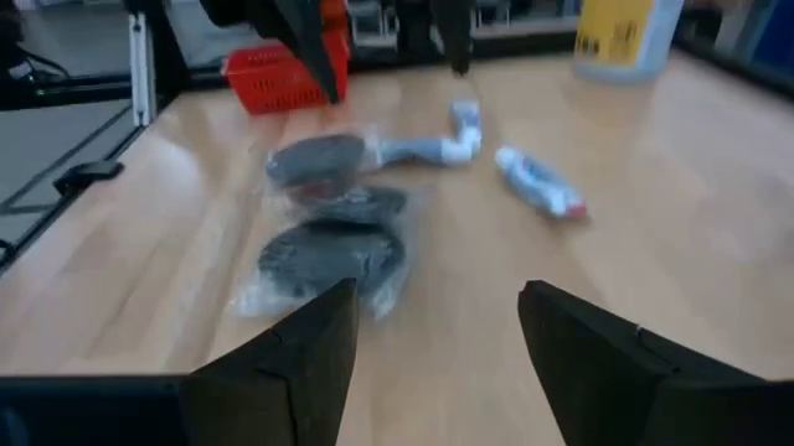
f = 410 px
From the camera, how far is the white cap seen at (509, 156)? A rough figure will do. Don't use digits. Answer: Thirty-four centimetres.
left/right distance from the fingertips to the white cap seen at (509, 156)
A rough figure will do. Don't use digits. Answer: Right by eight centimetres.
